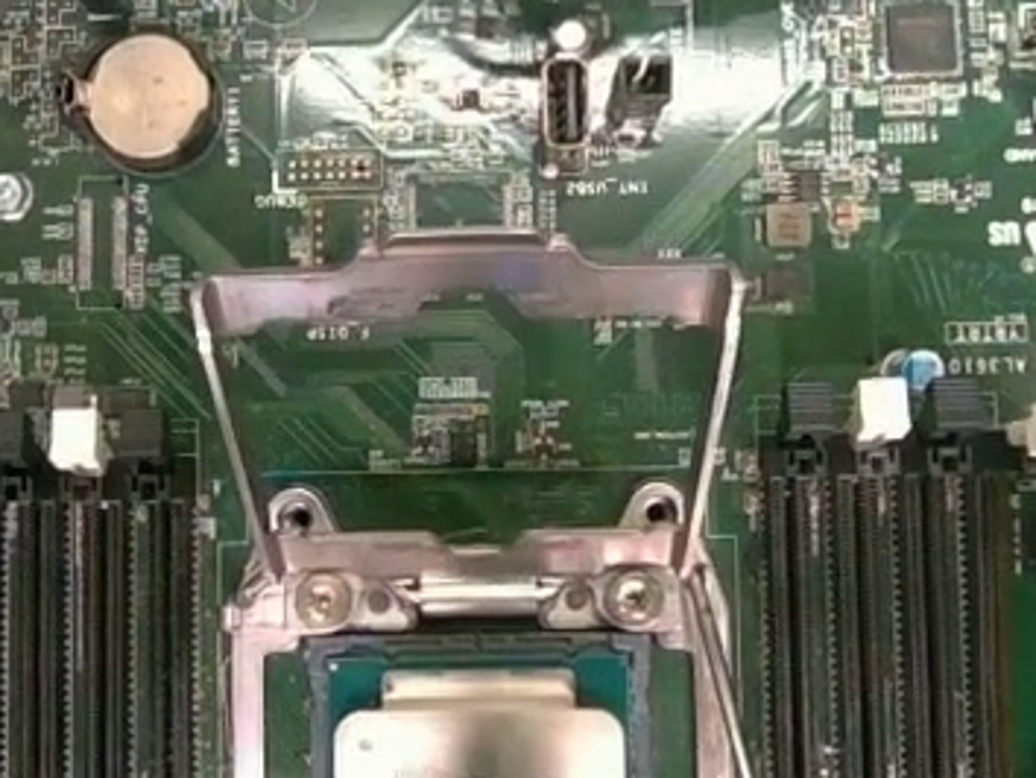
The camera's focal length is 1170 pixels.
<question>Would turning the camera right swing it toward or away from the green motherboard near column 1014, row 454?</question>
<answer>Toward</answer>
<question>Once the photo is flipped top to bottom, which side of the frame holds the green motherboard near column 1014, row 454, left or right?</question>
<answer>Right</answer>
